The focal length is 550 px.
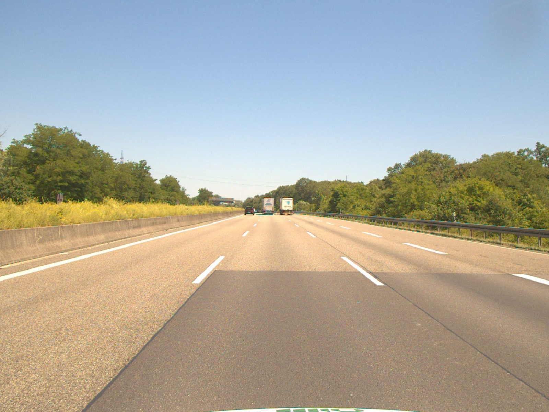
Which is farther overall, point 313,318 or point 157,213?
point 157,213

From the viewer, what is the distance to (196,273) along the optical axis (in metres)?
12.6

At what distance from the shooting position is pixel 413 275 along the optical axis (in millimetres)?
12608

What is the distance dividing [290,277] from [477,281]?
400cm

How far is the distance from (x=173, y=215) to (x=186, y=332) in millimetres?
33771

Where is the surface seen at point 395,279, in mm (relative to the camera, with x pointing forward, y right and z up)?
(11843, 2611, -1515)

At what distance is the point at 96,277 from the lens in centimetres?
1182

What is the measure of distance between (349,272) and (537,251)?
1131 centimetres

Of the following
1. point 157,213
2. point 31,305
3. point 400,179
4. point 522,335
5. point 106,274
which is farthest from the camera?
point 400,179

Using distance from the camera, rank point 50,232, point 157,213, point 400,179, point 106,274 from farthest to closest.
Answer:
point 400,179 > point 157,213 > point 50,232 > point 106,274

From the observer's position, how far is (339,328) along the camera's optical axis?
23.1 ft

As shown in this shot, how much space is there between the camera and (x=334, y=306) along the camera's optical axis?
8558mm

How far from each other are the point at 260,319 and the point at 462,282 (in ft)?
18.6

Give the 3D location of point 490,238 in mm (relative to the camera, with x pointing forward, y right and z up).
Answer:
(27911, 10980, -1556)

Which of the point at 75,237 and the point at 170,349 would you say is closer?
the point at 170,349

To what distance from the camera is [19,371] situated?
5.13 metres

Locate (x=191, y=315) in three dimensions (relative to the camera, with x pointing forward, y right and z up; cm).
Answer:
(785, -117, -146)

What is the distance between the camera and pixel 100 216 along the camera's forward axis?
2335cm

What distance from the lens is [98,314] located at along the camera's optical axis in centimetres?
793

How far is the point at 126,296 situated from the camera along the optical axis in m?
9.35

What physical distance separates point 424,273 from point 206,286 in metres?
5.42

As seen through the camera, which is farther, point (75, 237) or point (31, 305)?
point (75, 237)

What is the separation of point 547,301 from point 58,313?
310 inches
